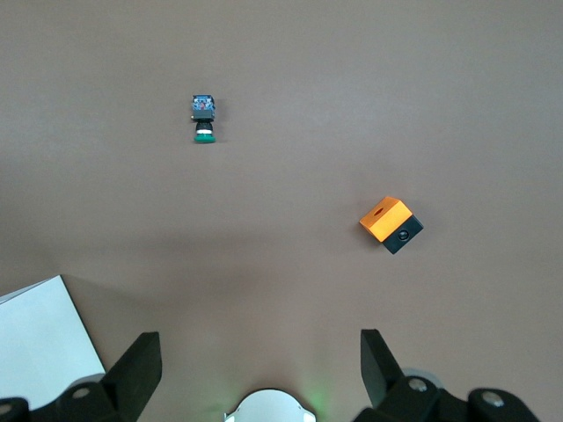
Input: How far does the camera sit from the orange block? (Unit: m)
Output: roughly 0.570 metres
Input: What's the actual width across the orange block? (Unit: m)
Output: roughly 0.071 metres
